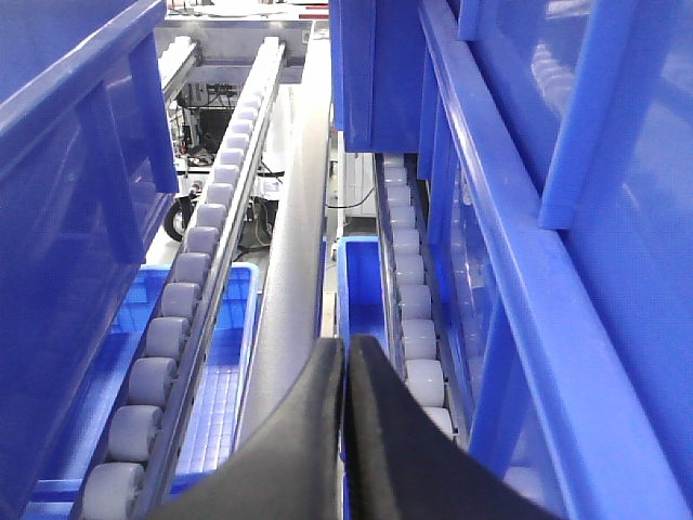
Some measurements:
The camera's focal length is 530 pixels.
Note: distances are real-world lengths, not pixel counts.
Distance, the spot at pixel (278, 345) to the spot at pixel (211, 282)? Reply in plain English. As the crow flies, the spot at pixel (278, 345) to the spot at pixel (211, 282) is 12.9 cm.
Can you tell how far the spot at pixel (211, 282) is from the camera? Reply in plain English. The spot at pixel (211, 282) appears at a camera distance of 42.5 cm.
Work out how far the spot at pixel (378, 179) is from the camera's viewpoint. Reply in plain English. Looking through the camera, the spot at pixel (378, 179) is about 54.7 cm away.
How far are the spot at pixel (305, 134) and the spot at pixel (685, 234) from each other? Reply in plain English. The real-world distance between the spot at pixel (305, 134) and the spot at pixel (685, 234) is approximately 45.5 cm.
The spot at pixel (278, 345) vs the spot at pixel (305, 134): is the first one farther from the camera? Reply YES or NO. NO
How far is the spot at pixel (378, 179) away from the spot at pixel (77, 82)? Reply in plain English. The Euclidean distance from the spot at pixel (378, 179) to the spot at pixel (77, 82) measures 32.2 cm.
